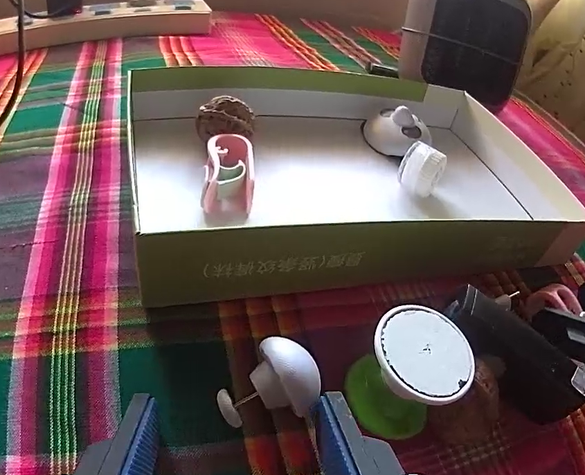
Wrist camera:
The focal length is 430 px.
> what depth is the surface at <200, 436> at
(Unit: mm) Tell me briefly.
It's roughly 115 millimetres from the lens.
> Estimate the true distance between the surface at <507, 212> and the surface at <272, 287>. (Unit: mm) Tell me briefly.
174 millimetres
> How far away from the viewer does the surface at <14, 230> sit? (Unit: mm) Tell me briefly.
Roughly 160 millimetres from the viewpoint.
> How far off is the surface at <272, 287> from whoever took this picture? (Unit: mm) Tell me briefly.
154 millimetres, roughly.
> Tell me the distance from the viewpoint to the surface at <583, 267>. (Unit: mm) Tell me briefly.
Roughly 230 millimetres from the viewpoint.
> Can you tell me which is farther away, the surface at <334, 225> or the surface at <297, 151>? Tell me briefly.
The surface at <297, 151> is farther.
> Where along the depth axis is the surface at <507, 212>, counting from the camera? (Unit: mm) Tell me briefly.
Roughly 246 millimetres.
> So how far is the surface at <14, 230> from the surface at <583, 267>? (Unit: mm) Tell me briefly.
319 millimetres
